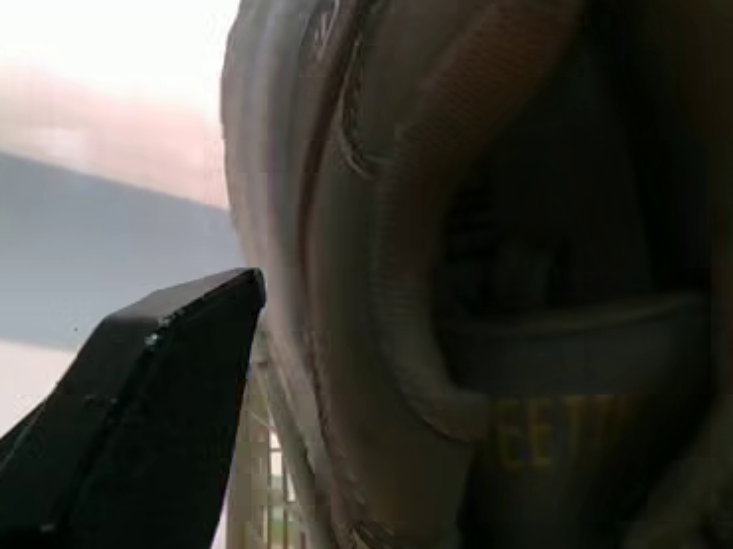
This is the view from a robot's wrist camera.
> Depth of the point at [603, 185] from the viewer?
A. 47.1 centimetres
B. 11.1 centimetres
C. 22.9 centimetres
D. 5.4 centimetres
B
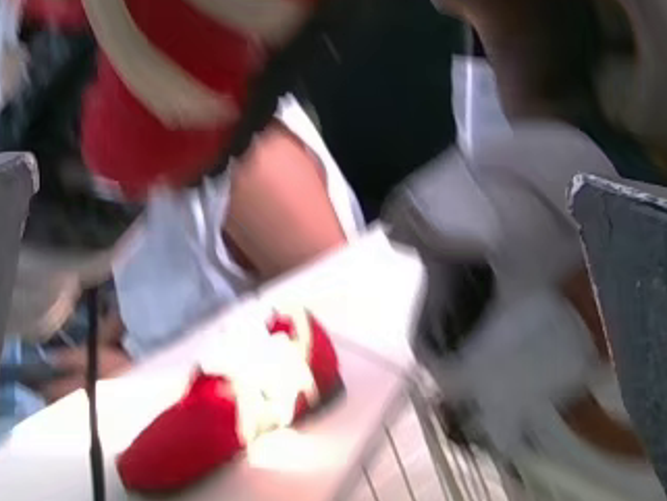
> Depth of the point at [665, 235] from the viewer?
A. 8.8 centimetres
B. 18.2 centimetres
A
